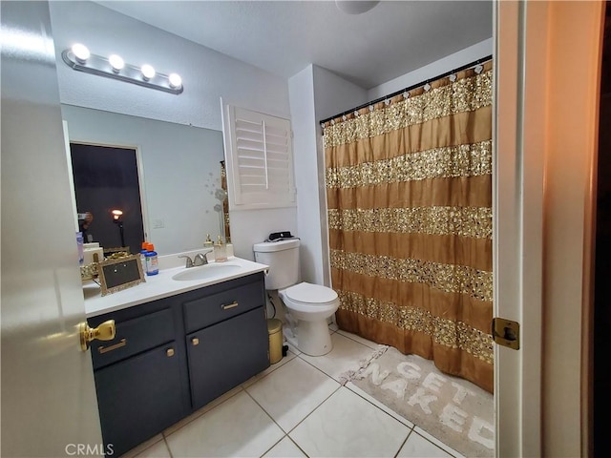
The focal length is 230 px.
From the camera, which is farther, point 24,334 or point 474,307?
point 474,307

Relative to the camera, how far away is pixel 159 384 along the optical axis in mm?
1235

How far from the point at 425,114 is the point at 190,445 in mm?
2413

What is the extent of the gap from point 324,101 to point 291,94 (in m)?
0.36

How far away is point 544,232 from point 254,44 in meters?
2.17

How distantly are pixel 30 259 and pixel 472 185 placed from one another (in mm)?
1820

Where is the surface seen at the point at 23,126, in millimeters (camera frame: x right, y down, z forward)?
(-490, -178, 408)

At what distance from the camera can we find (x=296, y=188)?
243cm

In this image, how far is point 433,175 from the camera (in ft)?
5.15

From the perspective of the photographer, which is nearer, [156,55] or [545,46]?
[545,46]

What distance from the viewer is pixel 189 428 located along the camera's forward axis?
52.5 inches

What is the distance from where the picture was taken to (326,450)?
1.19 meters

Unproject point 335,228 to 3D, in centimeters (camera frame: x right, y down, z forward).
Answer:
(28, 0, 221)

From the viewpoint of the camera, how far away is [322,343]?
1.92m

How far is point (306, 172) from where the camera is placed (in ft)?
7.59

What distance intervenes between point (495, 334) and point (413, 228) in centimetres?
131

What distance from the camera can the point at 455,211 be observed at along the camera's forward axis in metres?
1.51

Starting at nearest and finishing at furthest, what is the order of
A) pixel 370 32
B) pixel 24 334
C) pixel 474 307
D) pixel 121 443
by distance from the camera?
pixel 24 334
pixel 121 443
pixel 474 307
pixel 370 32

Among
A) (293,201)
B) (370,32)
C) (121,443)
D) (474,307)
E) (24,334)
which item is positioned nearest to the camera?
(24,334)

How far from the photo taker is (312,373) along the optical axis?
5.64 ft

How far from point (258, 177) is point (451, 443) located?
2.16m

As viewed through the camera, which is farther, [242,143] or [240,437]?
[242,143]

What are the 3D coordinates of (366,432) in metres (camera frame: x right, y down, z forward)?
(0.33, 1.10, 1.27)
